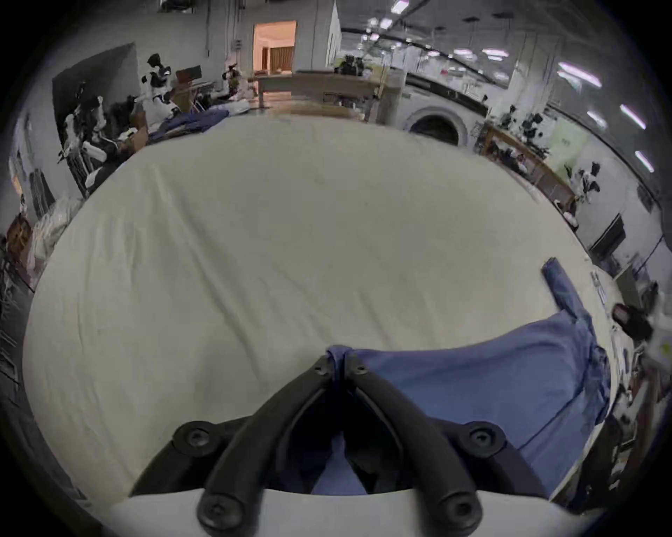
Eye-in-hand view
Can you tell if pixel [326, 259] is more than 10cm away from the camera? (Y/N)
Y
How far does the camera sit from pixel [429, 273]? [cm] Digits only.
21.4
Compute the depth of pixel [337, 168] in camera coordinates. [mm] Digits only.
327
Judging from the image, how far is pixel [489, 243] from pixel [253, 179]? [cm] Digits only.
40.0
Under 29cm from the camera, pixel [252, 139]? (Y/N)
N
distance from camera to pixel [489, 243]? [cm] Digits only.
26.8
